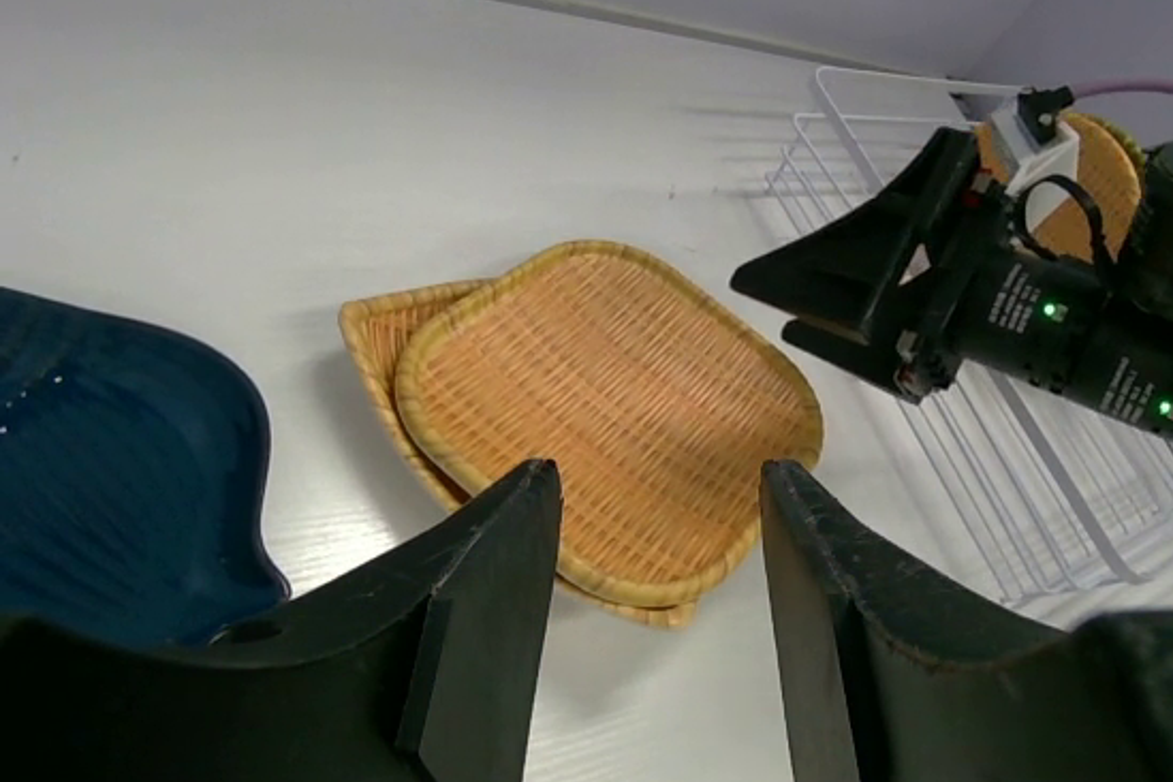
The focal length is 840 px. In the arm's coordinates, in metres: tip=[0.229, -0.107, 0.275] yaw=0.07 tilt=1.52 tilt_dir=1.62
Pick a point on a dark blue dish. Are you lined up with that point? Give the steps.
Dark blue dish: at (135, 434)
Spot straight below the gripper: (386, 757)
Error right in the picture ≈ -0.128 m
Error up in the picture ≈ 0.109 m
Picture right, in the arm's axes = (cos(yaw), sin(yaw)) = (cos(0.07), sin(0.07)) = (0.998, 0.070)
Picture up, in the arm's axes = (-sin(yaw), cos(yaw)) = (-0.070, 0.998)
Move = error right × picture right + error up × picture up = -0.128 × (0.998, 0.070) + 0.109 × (-0.070, 0.998) = (-0.135, 0.100) m
Goal = tip + move = (0.229, -0.107) + (-0.135, 0.100) = (0.094, -0.007) m
Length of the move = √((-0.135)² + 0.100²) = 0.168 m
Lined up (within 0.02 m)? 0.168 ≥ 0.02, so no
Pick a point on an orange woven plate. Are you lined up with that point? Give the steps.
Orange woven plate: at (377, 325)
Spot straight below the gripper: (386, 757)
Error right in the picture ≈ -0.048 m
Error up in the picture ≈ 0.182 m
Picture right, in the arm's axes = (cos(yaw), sin(yaw)) = (cos(0.07), sin(0.07)) = (0.998, 0.070)
Picture up, in the arm's axes = (-sin(yaw), cos(yaw)) = (-0.070, 0.998)
Move = error right × picture right + error up × picture up = -0.048 × (0.998, 0.070) + 0.182 × (-0.070, 0.998) = (-0.061, 0.178) m
Goal = tip + move = (0.229, -0.107) + (-0.061, 0.178) = (0.168, 0.071) m
Length of the move = √((-0.061)² + 0.178²) = 0.188 m
Lined up (within 0.02 m)? 0.188 ≥ 0.02, so no
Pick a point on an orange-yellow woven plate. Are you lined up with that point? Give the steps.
Orange-yellow woven plate: at (590, 360)
Spot straight below the gripper: (386, 757)
Error right in the picture ≈ 0.062 m
Error up in the picture ≈ 0.204 m
Picture right, in the arm's axes = (cos(yaw), sin(yaw)) = (cos(0.07), sin(0.07)) = (0.998, 0.070)
Picture up, in the arm's axes = (-sin(yaw), cos(yaw)) = (-0.070, 0.998)
Move = error right × picture right + error up × picture up = 0.062 × (0.998, 0.070) + 0.204 × (-0.070, 0.998) = (0.048, 0.208) m
Goal = tip + move = (0.229, -0.107) + (0.048, 0.208) = (0.277, 0.101) m
Length of the move = √(0.048² + 0.208²) = 0.213 m
Lined up (within 0.02 m)? 0.213 ≥ 0.02, so no
